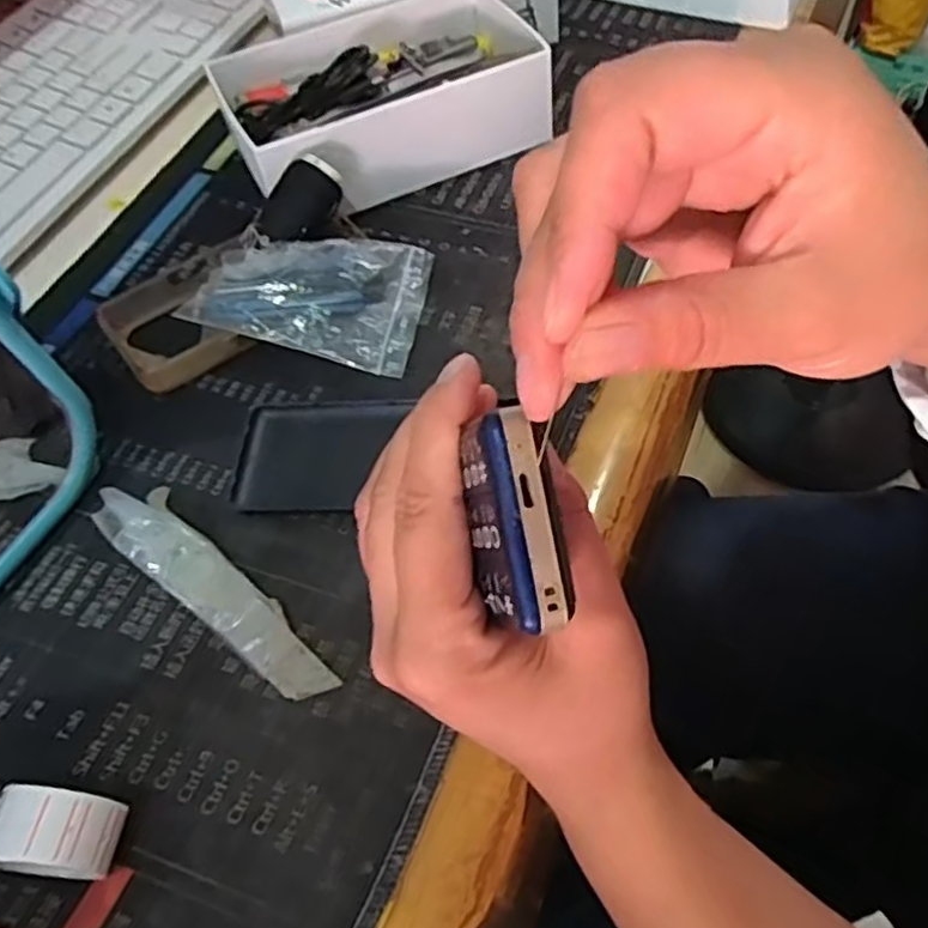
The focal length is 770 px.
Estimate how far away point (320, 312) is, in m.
0.363
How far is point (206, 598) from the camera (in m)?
0.300
